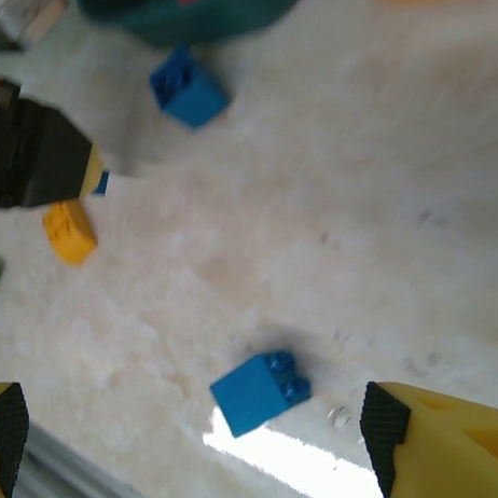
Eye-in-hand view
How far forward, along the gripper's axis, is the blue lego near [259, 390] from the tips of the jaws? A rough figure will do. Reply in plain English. Something like 97mm.
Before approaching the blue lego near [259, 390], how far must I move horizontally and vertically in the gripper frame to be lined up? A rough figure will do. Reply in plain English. It's 34mm right and 93mm down in the gripper's frame.
